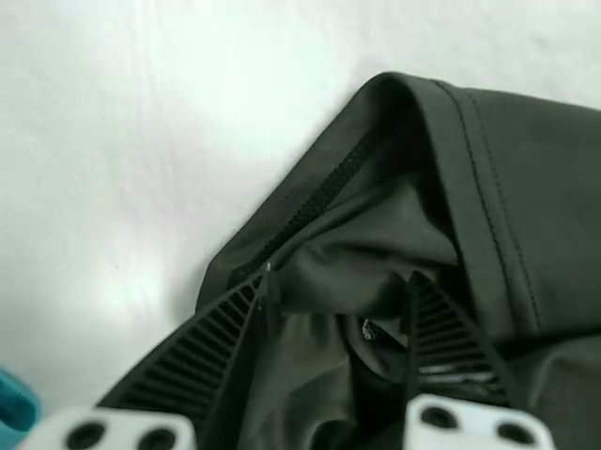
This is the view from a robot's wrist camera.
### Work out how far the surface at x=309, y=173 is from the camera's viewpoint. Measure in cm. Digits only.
13.0

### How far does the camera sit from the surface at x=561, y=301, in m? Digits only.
0.118

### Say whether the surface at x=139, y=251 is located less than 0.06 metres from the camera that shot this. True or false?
false

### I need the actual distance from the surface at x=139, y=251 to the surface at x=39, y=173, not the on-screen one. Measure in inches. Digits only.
1.5

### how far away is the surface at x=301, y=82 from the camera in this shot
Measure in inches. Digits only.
5.0

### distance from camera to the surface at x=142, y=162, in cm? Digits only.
13.5

